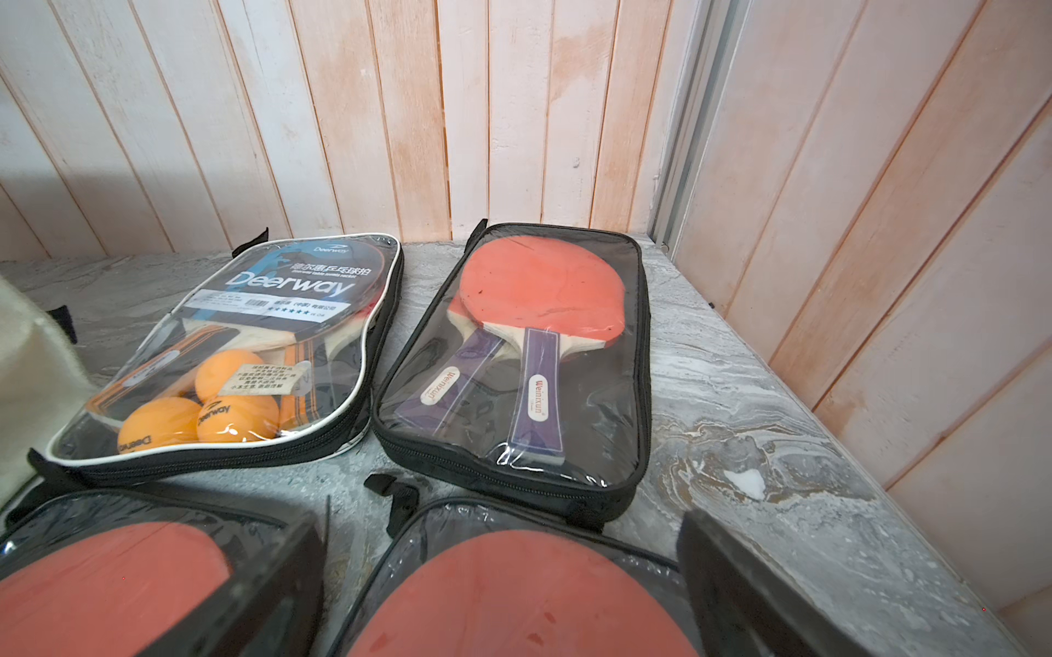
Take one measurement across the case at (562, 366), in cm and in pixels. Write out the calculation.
Real size ≈ 18.0 cm
Edge pixels: (421, 319), (649, 396)
Size in the image = sqrt((649 - 421)^2 + (396 - 319)^2) = 241 px
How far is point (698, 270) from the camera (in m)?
0.460
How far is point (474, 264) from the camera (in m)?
0.355
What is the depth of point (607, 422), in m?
0.221
